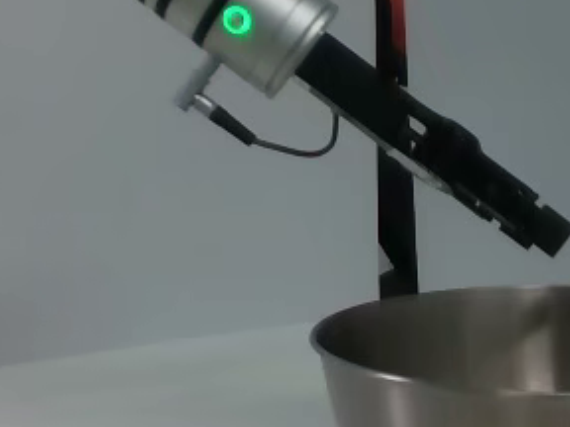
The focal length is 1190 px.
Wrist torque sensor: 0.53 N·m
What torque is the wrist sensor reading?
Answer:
The wrist sensor is reading a torque of 0.53 N·m.
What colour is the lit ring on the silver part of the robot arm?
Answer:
The lit ring is green.
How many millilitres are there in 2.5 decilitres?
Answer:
There are 250 millilitres in 2.5 decilitres.
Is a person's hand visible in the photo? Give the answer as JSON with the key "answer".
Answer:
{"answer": "no"}
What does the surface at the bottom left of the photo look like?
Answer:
It is a plain, pale, flat surface in front of a grey background.
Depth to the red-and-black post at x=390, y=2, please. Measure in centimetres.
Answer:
104.2 cm
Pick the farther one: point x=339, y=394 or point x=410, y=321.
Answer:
point x=410, y=321
